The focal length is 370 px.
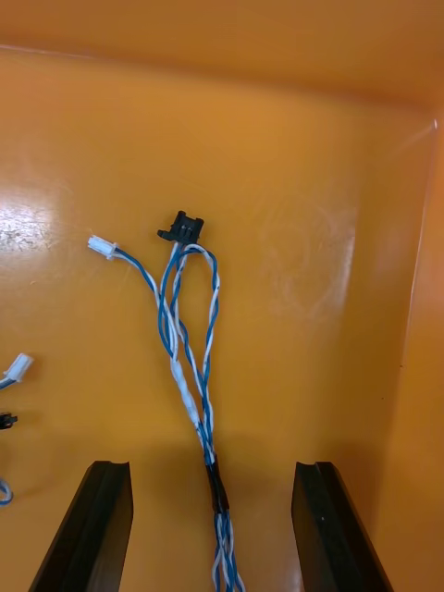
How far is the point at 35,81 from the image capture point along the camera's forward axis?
11.7 centimetres

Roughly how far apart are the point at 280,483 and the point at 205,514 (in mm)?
28

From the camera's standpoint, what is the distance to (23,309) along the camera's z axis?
0.12 metres

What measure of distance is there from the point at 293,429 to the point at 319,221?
2.81 inches

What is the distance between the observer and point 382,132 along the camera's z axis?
12.3 centimetres

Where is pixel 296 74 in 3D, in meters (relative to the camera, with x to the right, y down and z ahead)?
(0.027, -0.072, 0.117)

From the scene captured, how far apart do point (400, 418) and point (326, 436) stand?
0.03m

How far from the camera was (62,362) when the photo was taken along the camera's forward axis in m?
0.12

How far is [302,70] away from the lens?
0.378 feet

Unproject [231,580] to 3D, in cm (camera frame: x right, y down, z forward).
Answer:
(0.6, 9.5, 12.1)

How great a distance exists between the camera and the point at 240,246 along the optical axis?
12.2 cm

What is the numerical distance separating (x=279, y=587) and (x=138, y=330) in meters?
0.10

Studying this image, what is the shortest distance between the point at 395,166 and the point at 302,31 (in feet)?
0.17

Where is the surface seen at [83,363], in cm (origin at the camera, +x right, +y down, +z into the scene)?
(-4.3, 2.2, 12.0)

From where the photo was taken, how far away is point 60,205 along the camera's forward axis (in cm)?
11.8

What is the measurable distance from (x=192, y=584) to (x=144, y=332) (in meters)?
0.09

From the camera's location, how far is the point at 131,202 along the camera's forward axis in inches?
4.70

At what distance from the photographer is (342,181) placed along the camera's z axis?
0.404 feet
